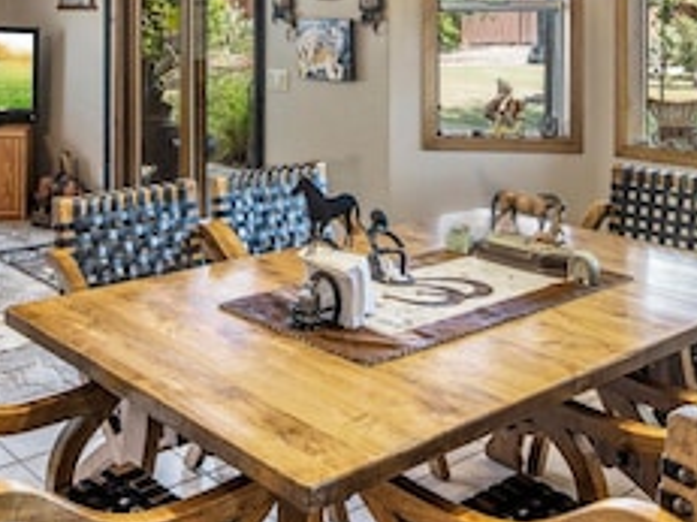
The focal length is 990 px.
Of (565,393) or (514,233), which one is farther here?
(514,233)

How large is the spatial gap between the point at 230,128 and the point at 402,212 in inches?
59.7

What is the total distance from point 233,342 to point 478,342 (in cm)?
51

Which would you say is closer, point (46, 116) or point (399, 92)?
point (399, 92)

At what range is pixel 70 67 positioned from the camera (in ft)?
22.4

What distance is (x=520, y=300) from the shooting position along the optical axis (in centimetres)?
245

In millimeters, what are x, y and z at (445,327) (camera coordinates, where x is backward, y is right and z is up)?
(-2229, 198, -134)

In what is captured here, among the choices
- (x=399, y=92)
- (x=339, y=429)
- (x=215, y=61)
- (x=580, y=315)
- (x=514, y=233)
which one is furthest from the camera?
(x=215, y=61)

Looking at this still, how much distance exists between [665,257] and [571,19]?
5.72 ft

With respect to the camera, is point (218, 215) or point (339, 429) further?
point (218, 215)

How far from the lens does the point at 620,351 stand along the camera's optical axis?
214 centimetres

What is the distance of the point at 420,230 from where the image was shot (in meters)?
3.22

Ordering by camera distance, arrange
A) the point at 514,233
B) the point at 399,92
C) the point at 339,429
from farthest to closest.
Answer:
the point at 399,92 > the point at 514,233 > the point at 339,429

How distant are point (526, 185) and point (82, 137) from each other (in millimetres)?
3556

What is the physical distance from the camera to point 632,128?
4258 millimetres

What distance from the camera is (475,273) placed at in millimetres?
2691

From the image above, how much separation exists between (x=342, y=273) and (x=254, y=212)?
3.66 feet

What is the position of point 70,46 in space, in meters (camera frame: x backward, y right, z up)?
(-6.80, -1.99, 1.53)

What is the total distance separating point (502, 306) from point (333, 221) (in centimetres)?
64

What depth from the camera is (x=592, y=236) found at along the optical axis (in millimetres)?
3103

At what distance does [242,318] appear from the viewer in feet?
7.44

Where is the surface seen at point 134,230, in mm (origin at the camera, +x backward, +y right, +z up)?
(-2864, -633, 92)

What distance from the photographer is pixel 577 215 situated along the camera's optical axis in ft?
14.4
